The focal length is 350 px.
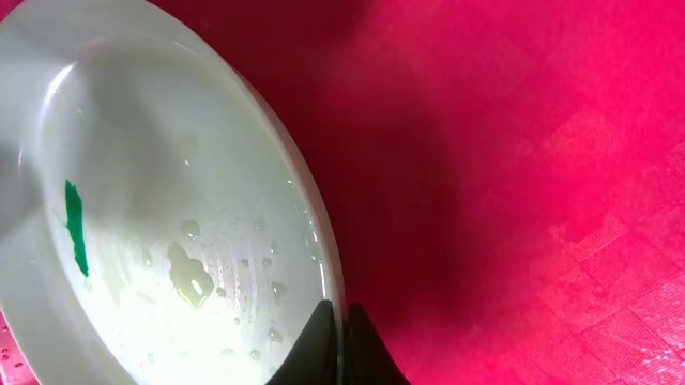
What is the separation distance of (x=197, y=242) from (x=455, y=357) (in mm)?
92

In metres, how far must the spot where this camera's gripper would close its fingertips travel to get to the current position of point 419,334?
0.024

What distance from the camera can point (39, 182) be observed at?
6.07 inches

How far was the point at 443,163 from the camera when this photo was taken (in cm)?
8.9

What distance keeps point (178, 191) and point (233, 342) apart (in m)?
0.059

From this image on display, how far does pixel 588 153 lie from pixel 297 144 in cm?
7.4

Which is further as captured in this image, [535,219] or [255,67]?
[255,67]

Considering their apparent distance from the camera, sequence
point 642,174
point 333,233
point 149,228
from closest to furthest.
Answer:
point 642,174 < point 333,233 < point 149,228

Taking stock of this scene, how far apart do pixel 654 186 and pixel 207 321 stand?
139mm

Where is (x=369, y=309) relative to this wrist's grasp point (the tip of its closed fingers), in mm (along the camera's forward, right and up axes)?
(11, 9, -1)

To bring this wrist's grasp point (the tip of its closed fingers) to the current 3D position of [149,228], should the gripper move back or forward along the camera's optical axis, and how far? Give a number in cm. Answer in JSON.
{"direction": "forward", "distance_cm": 3.9}

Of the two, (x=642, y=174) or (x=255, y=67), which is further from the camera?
(x=255, y=67)

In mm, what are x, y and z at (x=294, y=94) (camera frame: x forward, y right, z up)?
(104, -13, 29)

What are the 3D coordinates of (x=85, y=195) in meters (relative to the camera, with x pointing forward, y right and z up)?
(0.145, -0.107, -0.002)

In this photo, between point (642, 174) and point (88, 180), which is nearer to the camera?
point (642, 174)

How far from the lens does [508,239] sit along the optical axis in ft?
0.278

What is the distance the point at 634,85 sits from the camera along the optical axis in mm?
70

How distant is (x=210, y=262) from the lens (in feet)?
0.405

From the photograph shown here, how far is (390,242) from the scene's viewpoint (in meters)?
0.099

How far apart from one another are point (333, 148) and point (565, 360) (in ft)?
0.264

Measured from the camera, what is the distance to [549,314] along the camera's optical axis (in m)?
0.084

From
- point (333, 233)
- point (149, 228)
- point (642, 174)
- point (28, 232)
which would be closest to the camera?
point (642, 174)

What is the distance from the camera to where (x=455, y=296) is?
0.306 ft

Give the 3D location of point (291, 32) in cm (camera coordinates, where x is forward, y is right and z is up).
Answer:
(10.1, -1.4, 4.6)

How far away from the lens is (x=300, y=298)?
111 millimetres

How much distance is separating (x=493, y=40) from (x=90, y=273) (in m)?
0.180

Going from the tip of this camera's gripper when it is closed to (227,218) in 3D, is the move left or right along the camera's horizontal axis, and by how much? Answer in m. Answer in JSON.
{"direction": "left", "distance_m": 0.037}
